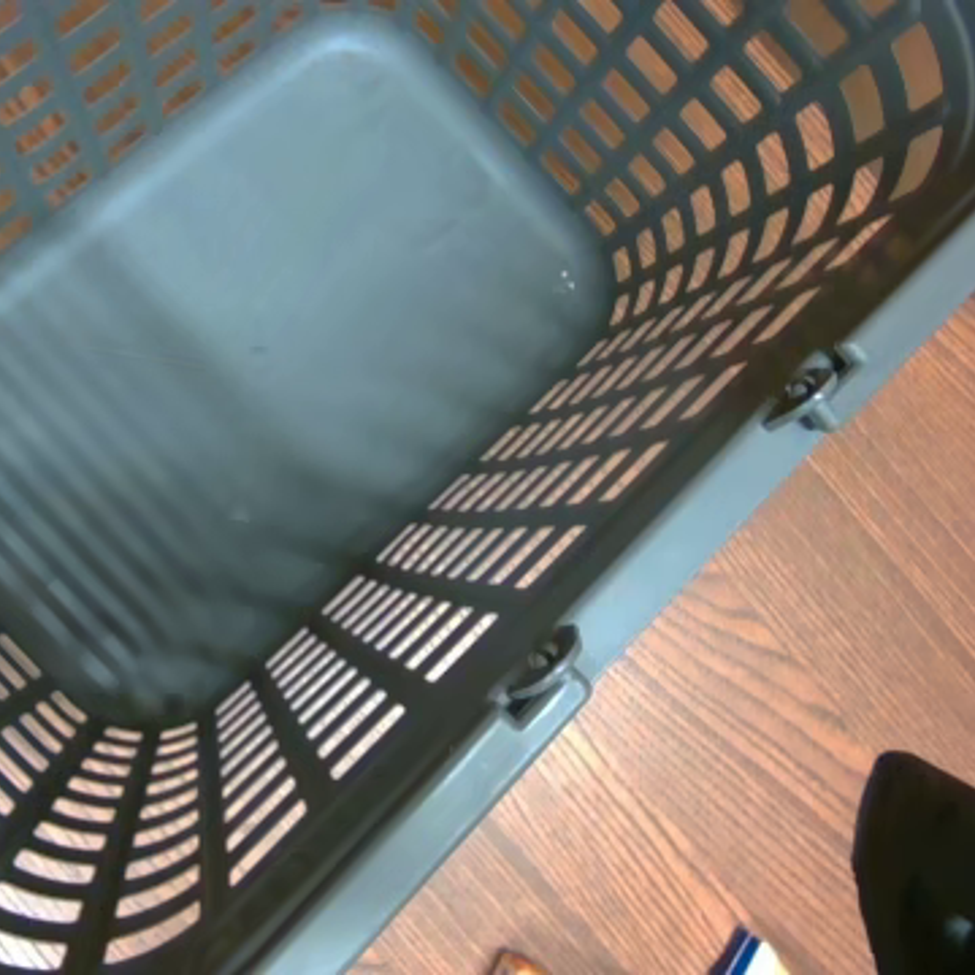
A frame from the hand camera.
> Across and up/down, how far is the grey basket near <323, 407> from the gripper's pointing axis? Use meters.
0.031m left, 0.092m down
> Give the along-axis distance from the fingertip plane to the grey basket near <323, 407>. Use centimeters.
36.2cm
